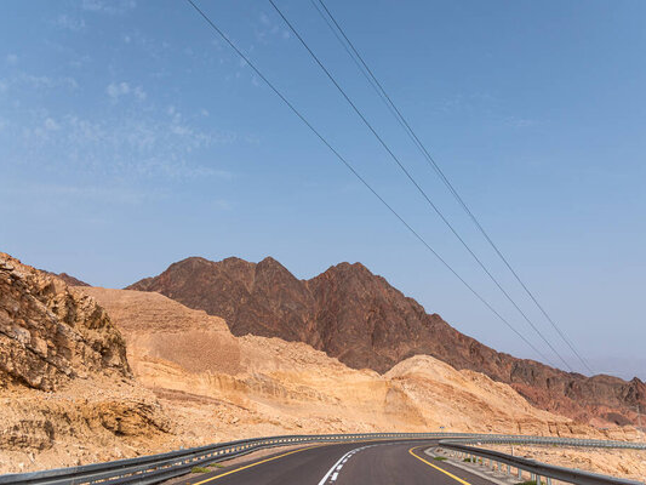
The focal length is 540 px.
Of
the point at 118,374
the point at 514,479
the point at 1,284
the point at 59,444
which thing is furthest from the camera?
the point at 118,374

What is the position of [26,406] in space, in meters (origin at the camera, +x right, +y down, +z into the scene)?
(-11.23, 6.21, 20.60)

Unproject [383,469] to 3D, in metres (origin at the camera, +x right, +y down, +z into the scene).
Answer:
(2.25, 8.43, 20.22)

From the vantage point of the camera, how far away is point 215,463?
22.4 meters

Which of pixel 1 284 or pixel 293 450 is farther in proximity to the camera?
pixel 293 450

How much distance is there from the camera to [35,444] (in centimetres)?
1902

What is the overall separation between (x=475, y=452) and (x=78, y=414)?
17437 millimetres

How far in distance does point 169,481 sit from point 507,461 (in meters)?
10.7

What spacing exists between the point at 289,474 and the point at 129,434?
1278cm

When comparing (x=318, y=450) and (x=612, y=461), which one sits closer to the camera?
(x=318, y=450)

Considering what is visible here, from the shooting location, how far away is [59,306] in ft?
108

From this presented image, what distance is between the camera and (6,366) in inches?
903

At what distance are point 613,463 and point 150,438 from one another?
1409 inches

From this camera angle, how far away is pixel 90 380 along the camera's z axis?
97.3 feet

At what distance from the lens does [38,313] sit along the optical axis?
1116 inches

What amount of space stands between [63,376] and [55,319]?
3921mm

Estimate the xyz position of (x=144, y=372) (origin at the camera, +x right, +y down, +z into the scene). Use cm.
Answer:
(-2437, 1781, 7447)

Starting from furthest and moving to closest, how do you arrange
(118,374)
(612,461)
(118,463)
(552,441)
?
(552,441) → (612,461) → (118,374) → (118,463)

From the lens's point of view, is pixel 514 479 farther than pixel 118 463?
Yes

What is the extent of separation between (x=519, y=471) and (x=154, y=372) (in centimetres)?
6633

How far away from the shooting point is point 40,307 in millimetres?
28796

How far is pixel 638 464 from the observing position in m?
48.3

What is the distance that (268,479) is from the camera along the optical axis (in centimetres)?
1639
